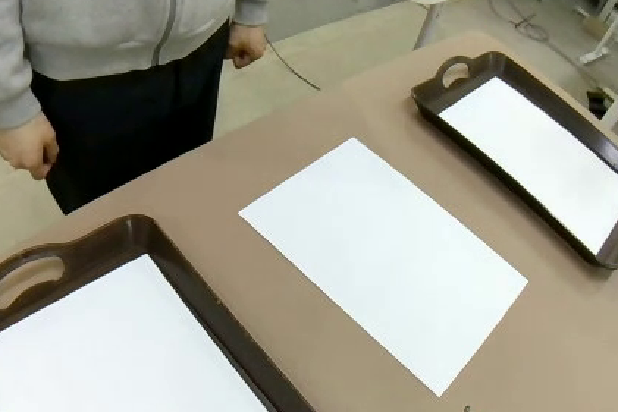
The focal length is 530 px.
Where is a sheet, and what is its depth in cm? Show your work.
Pixel: (373, 241)
Endpoints: (299, 171), (484, 340)
Apparent span = √((484 − 299)² + (340 − 171)²) = 251 px
True span ≈ 29.5 cm
Distance from the camera = focal length × true span ÷ apparent span = 530 × 29.5 ÷ 251 = 62.3 cm
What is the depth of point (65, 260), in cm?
50.2
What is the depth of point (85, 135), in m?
0.735
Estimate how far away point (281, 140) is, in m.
0.665
